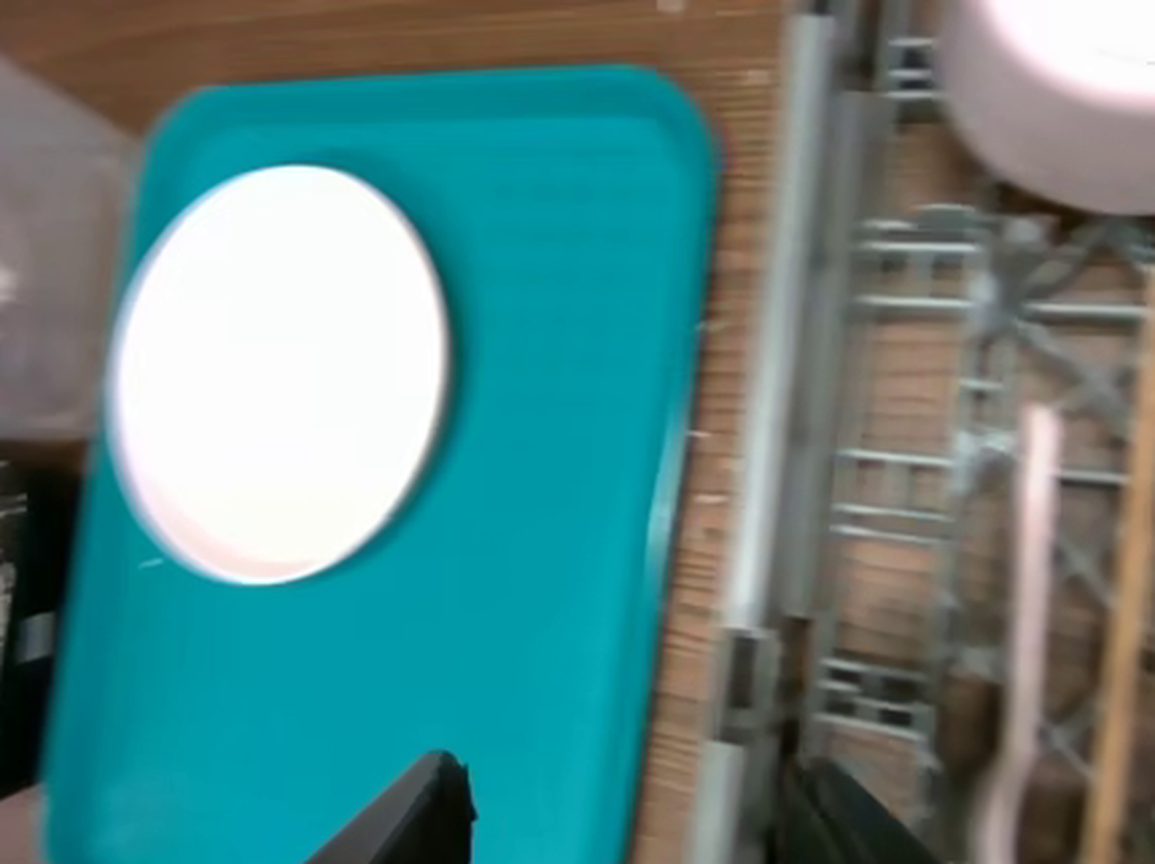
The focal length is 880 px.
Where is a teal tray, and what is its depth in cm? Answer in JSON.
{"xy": [257, 701], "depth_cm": 40.2}
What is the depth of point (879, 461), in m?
0.292
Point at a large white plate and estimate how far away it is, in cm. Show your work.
Location: (281, 372)
Opposite edges: (280, 168), (280, 580)
Size in the image = 580 − 168 = 412 px
Actual size ≈ 18.7 cm
Distance = focal length × actual size ÷ size in the image = 880 × 18.7 ÷ 412 = 39.9 cm
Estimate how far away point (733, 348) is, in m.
0.331
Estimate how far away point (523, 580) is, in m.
0.355
